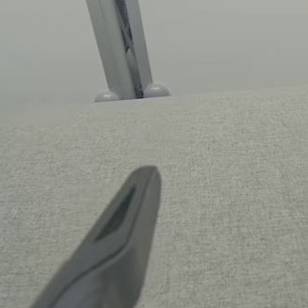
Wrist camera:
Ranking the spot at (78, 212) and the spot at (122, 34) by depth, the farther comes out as the spot at (122, 34).
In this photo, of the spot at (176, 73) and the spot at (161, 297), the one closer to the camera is the spot at (161, 297).
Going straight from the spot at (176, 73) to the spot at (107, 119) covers 14 in.
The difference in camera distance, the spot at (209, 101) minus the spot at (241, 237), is 6 in.
